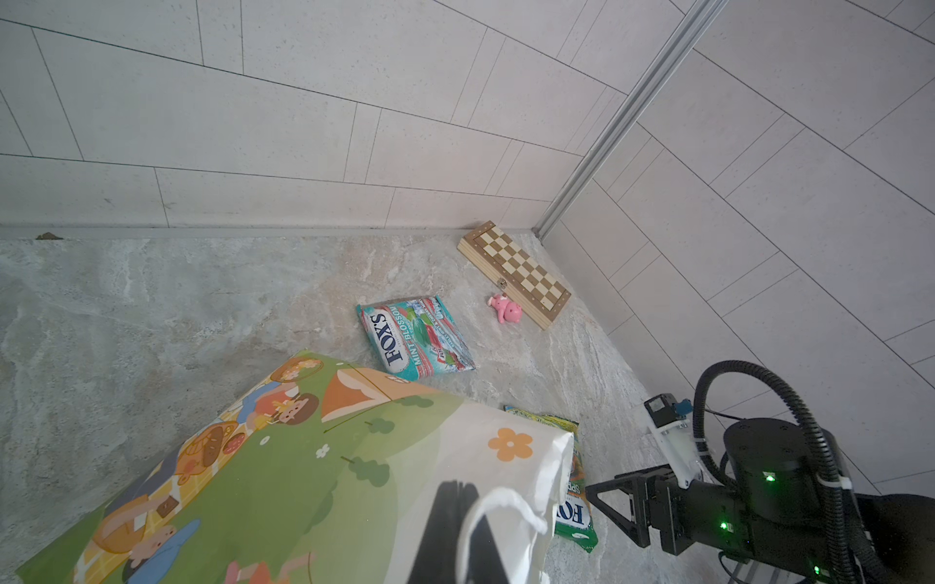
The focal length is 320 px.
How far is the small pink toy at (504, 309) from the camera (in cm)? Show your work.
Actual size ≈ 6.9 cm
Edges: (488, 299), (519, 320)
Size in pixels = √((519 − 488)² + (320 − 299)²) = 37 px
Distance = focal length × actual size / size in pixels = 320 × 6.9 / 37 = 59.7 cm
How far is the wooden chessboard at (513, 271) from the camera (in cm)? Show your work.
Actual size ≈ 24.2 cm
Edges: (471, 231), (558, 313)
Size in pixels = √((558 − 471)² + (313 − 231)²) = 120 px
Distance = focal length × actual size / size in pixels = 320 × 24.2 / 120 = 64.5 cm
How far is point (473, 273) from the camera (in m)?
0.66
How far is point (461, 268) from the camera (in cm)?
65.5
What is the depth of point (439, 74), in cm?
47.7
